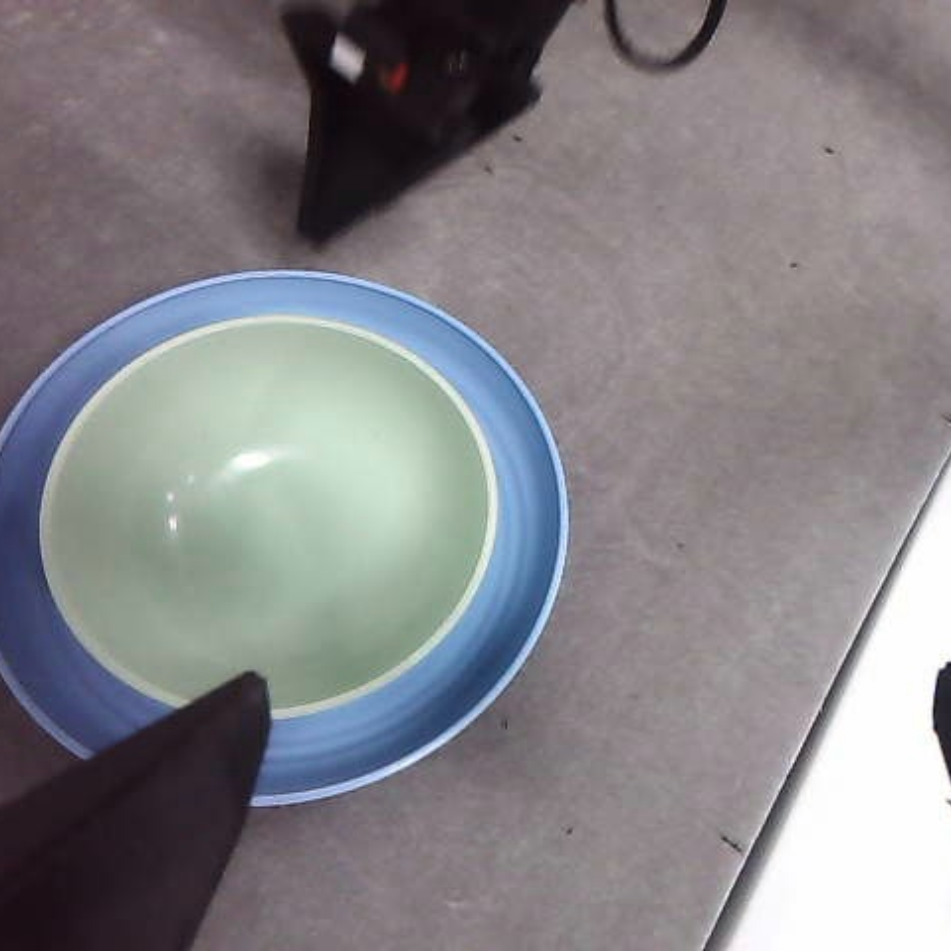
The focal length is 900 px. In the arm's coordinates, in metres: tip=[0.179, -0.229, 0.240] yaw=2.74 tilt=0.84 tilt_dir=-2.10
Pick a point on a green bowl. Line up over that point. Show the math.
Green bowl: at (270, 496)
Going straight down, the gripper lands at: (521, 844)
Gap right in the picture ~ -0.102 m
Gap up in the picture ~ 0.123 m
Picture right, in the arm's axes = (cos(yaw), sin(yaw)) = (cos(2.74), sin(2.74)) = (-0.920, 0.391)
Picture up, in the arm's axes = (-sin(yaw), cos(yaw)) = (-0.391, -0.920)
Move = gap right * picture right + gap up * picture up = -0.102 * (-0.920, 0.391) + 0.123 * (-0.391, -0.920) = (0.046, -0.153) m
Target = tip + move = (0.179, -0.229) + (0.046, -0.153) = (0.225, -0.382) m
Distance to move = sqrt(0.046**2 + (-0.153)**2) = 0.160 m
Lined up before the move (within 0.02 m)? 0.160 >= 0.02, so no
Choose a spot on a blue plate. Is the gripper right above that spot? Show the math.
Blue plate: at (333, 751)
Going straight down, the gripper lands at: (521, 844)
Gap right in the picture ~ -0.065 m
Gap up in the picture ~ 0.028 m
Picture right, in the arm's axes = (cos(yaw), sin(yaw)) = (cos(2.74), sin(2.74)) = (-0.920, 0.391)
Picture up, in the arm's axes = (-sin(yaw), cos(yaw)) = (-0.391, -0.920)
Move = gap right * picture right + gap up * picture up = -0.065 * (-0.920, 0.391) + 0.028 * (-0.391, -0.920) = (0.049, -0.051) m
Target = tip + move = (0.179, -0.229) + (0.049, -0.051) = (0.228, -0.280) m
Distance to move = sqrt(0.049**2 + (-0.051)**2) = 0.071 m
Lined up (within 0.02 m)? 0.071 >= 0.02, so no
